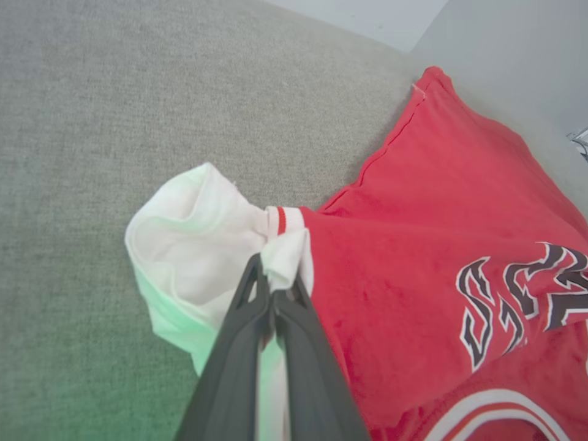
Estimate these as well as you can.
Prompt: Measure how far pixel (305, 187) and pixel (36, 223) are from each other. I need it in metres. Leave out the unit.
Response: 0.130

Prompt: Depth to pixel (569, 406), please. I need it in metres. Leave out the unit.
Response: 0.192

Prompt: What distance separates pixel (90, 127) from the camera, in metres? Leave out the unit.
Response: 0.141

